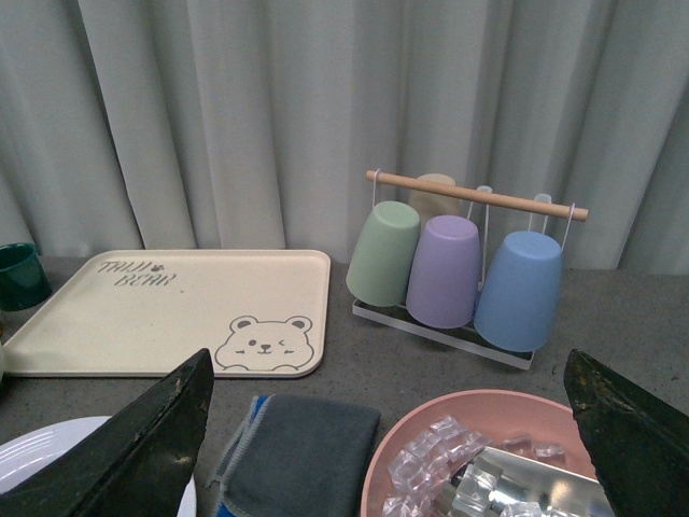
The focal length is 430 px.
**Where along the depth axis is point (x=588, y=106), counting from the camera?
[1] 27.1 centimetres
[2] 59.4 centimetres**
2

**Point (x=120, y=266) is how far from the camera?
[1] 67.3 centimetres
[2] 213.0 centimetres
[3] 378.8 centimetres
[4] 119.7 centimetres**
1

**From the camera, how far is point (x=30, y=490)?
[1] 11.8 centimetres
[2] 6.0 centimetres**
2

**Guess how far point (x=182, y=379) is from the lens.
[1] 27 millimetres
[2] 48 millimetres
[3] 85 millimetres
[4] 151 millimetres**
3

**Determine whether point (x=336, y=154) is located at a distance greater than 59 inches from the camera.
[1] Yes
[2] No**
2

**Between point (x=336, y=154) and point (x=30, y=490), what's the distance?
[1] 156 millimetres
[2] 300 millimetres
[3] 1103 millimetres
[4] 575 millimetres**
4

